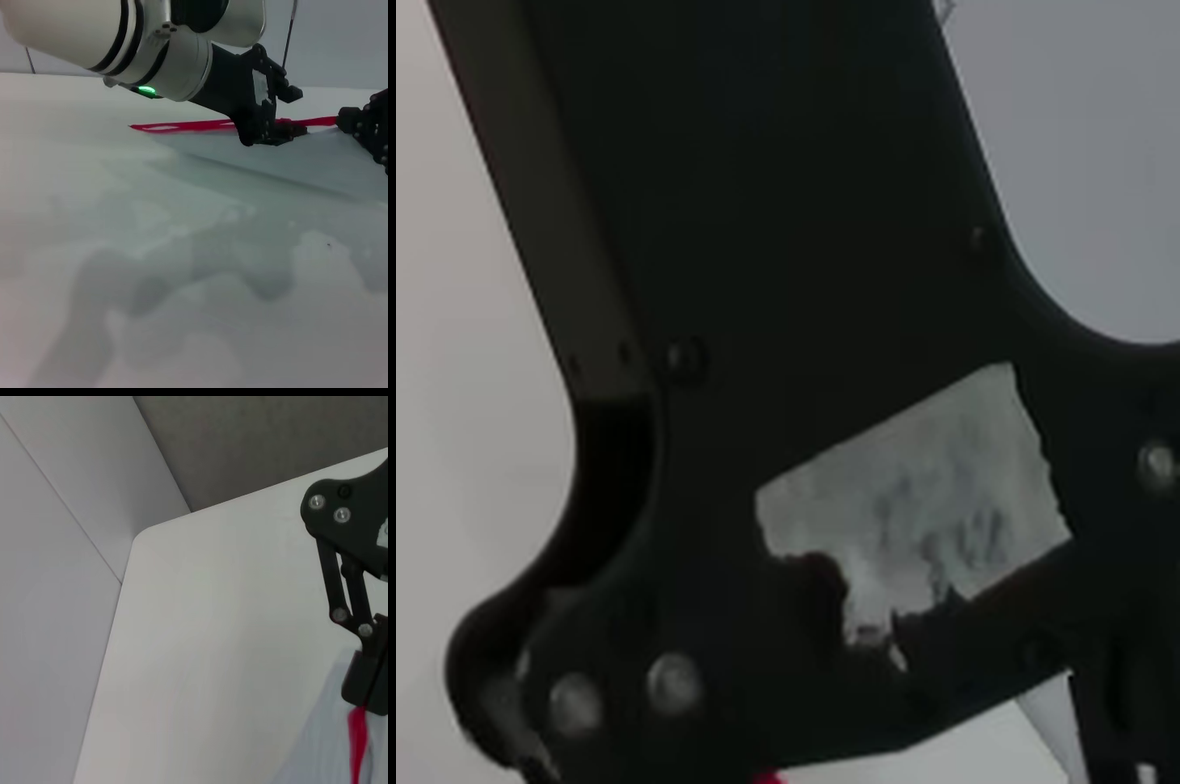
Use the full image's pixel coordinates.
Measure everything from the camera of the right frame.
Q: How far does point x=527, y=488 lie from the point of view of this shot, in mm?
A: Approximately 543 mm.
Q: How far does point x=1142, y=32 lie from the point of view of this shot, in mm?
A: Approximately 568 mm.
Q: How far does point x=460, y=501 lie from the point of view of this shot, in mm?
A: Approximately 524 mm.
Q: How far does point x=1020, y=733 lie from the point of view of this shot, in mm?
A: Approximately 591 mm.
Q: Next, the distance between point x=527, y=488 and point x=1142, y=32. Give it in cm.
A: About 20.2 cm, straight-line.
